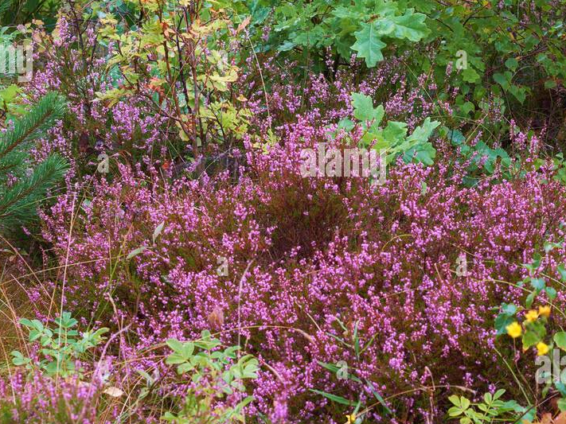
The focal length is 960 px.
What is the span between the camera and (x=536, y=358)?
2.81m

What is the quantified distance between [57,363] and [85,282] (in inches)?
32.3

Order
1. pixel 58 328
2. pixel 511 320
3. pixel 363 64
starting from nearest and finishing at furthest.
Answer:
pixel 511 320, pixel 58 328, pixel 363 64

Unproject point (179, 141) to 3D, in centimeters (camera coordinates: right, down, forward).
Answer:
(-51, -35, 475)

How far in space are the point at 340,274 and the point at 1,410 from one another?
3.99 ft

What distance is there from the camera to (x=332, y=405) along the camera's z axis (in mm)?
2952

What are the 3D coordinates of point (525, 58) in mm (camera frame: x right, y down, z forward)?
(1397, -887, 5449)

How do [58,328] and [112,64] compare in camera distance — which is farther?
[112,64]

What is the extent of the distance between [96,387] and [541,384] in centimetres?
129

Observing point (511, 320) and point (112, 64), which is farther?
point (112, 64)

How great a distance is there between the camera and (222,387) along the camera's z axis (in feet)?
8.44

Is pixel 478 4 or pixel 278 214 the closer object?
pixel 278 214

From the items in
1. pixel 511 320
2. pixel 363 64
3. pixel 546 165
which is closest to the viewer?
pixel 511 320

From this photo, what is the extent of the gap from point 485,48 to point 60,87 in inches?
91.0

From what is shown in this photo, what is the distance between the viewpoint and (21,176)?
3.99 m

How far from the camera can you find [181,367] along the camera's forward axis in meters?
2.73

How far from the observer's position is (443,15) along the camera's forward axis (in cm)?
493

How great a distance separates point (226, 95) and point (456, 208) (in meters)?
1.41

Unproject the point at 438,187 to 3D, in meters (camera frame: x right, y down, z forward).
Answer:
(0.64, -0.10, 3.90)

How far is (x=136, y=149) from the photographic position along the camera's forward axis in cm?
462

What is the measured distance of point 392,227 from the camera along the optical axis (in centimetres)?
354

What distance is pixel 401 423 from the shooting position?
2.83 metres

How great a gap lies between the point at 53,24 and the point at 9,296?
10.6ft
